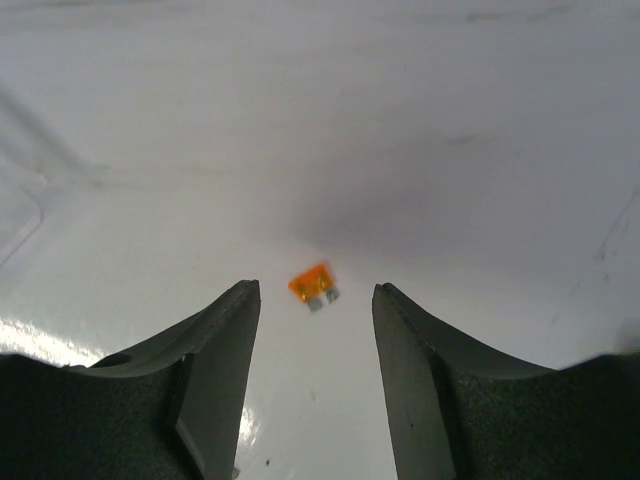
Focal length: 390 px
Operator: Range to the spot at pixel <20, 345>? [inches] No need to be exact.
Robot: 7 inches
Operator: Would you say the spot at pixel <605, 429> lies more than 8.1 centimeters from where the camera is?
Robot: no
